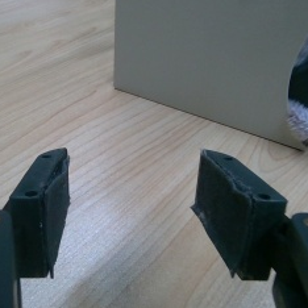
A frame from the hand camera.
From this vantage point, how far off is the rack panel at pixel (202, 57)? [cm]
18.4 cm.

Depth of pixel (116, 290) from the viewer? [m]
0.116 m.

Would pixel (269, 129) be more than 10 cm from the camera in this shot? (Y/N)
Y.

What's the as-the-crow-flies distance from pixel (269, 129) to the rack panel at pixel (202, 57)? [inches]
2.5 in.

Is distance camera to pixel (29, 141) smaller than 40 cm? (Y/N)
Y.

